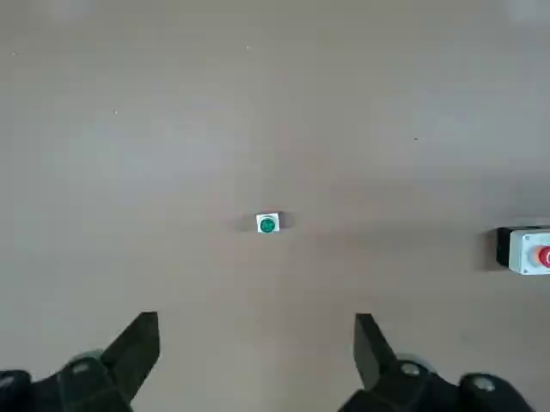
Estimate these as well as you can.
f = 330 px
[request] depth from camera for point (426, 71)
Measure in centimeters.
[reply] 57.6
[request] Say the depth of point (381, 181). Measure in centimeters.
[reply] 60.2
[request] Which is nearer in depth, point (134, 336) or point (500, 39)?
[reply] point (134, 336)
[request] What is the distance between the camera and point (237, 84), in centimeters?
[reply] 58.1
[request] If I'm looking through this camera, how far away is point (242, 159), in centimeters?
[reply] 59.8
